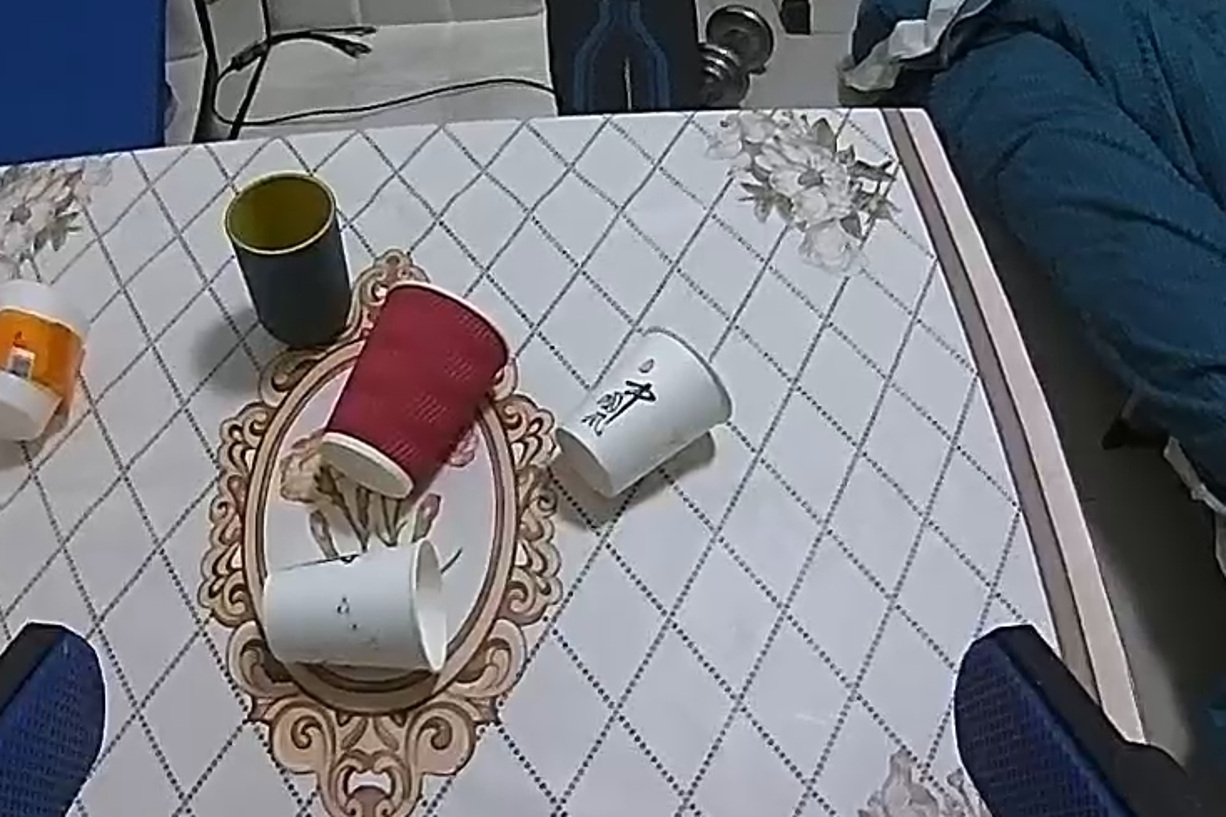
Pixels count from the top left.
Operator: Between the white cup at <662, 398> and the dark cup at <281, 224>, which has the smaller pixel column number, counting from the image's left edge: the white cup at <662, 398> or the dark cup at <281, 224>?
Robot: the dark cup
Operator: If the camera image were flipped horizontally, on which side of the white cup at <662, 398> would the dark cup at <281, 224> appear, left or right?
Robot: right
